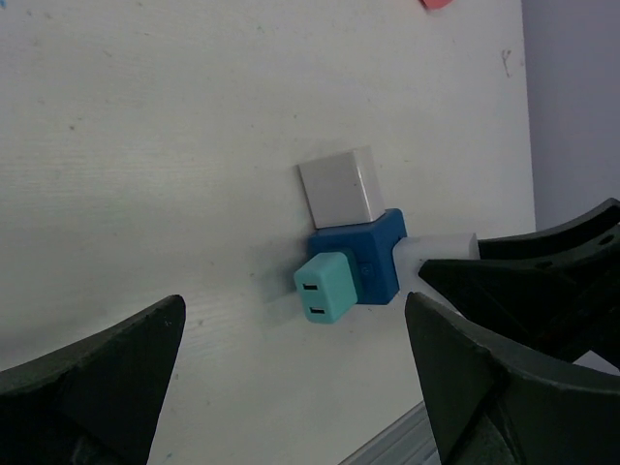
What would the camera-frame (x right, y down, z forward) coordinates of the teal USB plug be, in inches, if you shifted the origin to the gripper's fingertips?
(0.5, 0.2, 4.0)
